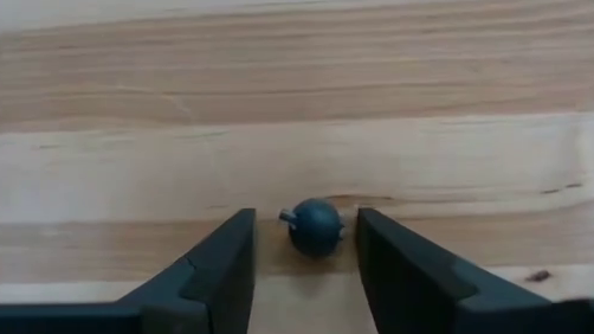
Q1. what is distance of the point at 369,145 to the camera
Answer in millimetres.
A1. approx. 114 mm

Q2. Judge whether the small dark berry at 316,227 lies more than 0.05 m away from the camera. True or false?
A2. true

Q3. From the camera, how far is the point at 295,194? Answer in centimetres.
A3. approx. 11.3 cm

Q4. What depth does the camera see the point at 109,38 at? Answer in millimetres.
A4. approx. 111 mm

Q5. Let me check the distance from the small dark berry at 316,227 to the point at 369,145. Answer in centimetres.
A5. approx. 3.0 cm

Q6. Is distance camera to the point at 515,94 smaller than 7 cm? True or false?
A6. false

